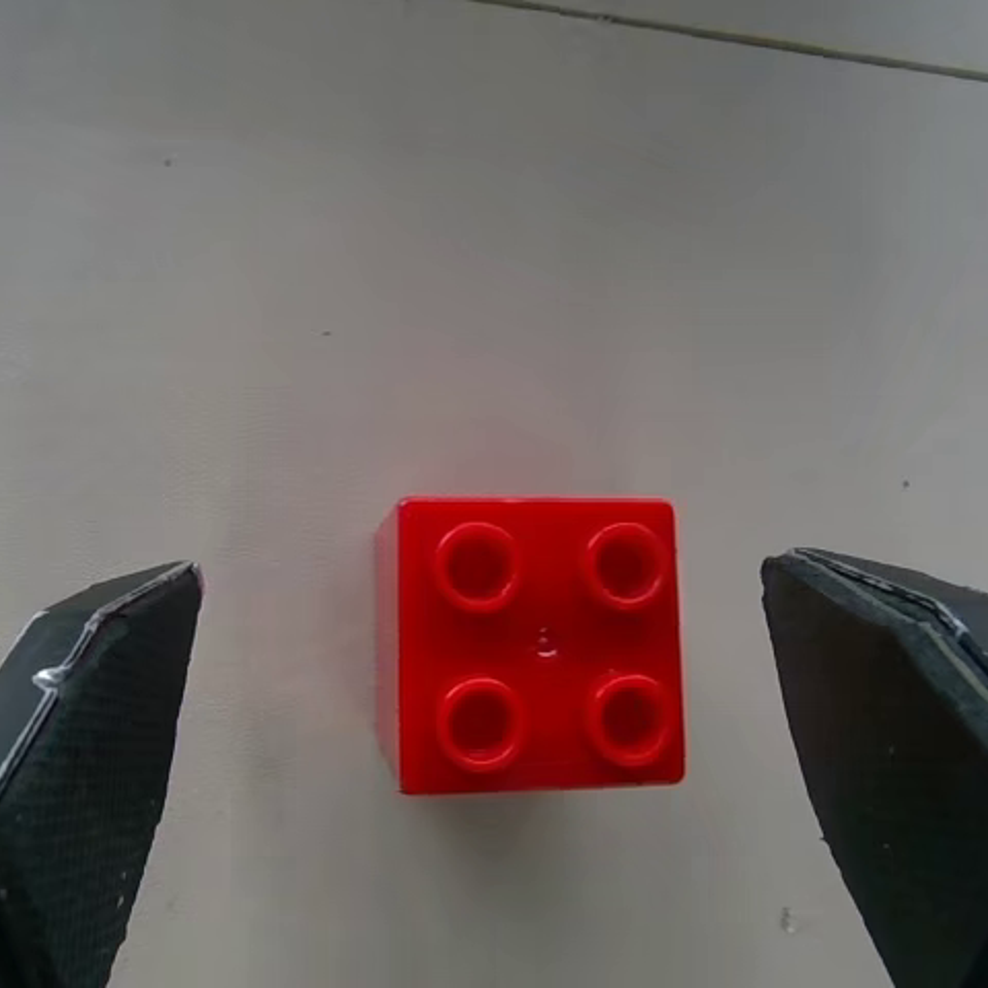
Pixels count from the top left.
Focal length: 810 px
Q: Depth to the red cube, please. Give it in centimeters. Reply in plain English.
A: The red cube sits about 9.9 centimeters away.
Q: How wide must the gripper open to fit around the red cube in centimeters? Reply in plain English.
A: I'd say 3.6 centimeters.
